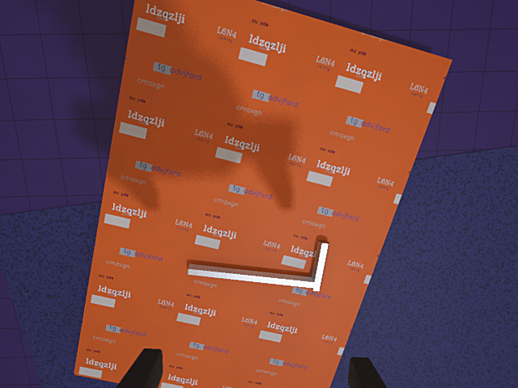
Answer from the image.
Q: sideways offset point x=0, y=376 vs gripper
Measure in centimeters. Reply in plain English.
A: The side-to-side move that centers the gripper on point x=0, y=376 is 18.3 centimeters to the left.
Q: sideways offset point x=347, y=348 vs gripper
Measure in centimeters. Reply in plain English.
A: The side-to-side move that centers the gripper on point x=347, y=348 is 6.3 centimeters to the right.
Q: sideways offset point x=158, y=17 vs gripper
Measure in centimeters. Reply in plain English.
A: The side-to-side move that centers the gripper on point x=158, y=17 is 5.1 centimeters to the left.
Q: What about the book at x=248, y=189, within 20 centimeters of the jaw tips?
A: yep
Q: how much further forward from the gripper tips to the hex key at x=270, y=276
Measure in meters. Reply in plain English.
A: The gripper's remaining advance to be level with the hex key at x=270, y=276 is 0.078 meters.
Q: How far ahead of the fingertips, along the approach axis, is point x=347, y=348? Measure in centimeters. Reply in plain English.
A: Along the tool axis, point x=347, y=348 sits beyond the tool tip by 10.3 centimeters.
